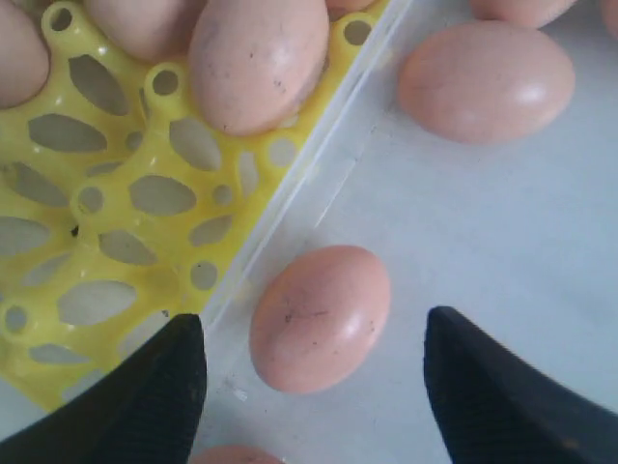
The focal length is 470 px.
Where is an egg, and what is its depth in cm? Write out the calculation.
Pixel: (321, 317)
Opposite edges: (272, 386), (366, 250)
Apparent size = sqrt((366 - 272)**2 + (386 - 250)**2) = 165 px
Real size ~ 5.6 cm
Depth = focal length * real size / apparent size = 470 * 5.6 / 165 = 16.0 cm
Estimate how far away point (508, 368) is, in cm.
8.6
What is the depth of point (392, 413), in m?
0.190
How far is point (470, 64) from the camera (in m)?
0.152
